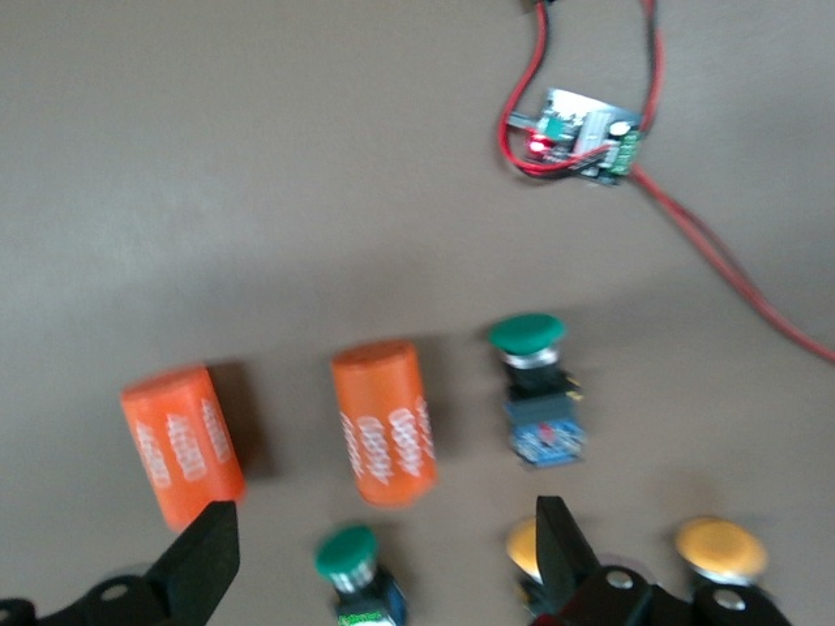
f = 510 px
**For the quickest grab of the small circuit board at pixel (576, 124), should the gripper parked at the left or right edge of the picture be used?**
right

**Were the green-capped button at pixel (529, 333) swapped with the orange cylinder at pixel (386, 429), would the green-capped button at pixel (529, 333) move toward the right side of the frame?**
no

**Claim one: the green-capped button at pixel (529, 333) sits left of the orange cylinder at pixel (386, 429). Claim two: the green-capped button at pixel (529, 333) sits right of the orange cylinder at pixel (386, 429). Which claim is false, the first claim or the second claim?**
the first claim

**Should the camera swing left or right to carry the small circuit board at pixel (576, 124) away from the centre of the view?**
left

